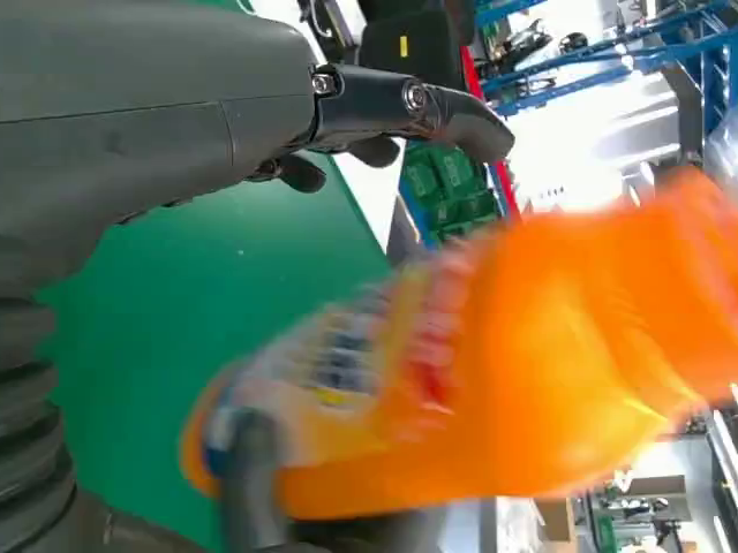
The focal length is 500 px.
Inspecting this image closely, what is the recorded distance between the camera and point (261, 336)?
22.55 inches

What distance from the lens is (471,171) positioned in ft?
8.472

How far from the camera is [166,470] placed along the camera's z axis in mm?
412

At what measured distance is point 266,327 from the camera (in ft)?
1.925

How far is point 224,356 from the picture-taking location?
0.508 metres

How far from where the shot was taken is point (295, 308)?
65.4cm
